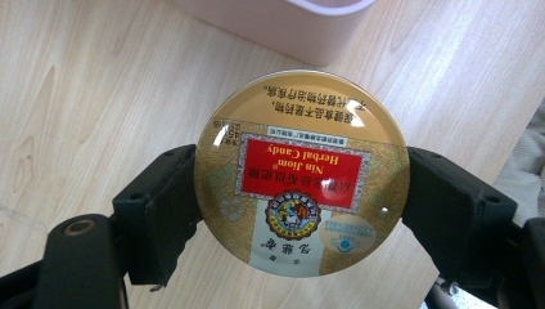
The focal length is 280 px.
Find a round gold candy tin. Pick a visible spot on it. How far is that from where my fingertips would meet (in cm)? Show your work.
Where the fingertips would meet: pixel (296, 173), depth: about 11.4 cm
Round gold candy tin: pixel (301, 164), depth: about 8.5 cm
Forward = object depth - fingertip depth = 8.5 - 11.4 = -2.9 cm
Right of the fingertips: about -0.1 cm
Down from the fingertips: about -0.5 cm
Total distance = sqrt(forward^2 + right^2 + down^2) = sqrt((-2.9)^2 + (-0.1)^2 + (-0.5)^2) = 2.9 cm
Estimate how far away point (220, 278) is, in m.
0.270
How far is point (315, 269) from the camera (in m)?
0.093
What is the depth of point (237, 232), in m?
0.092
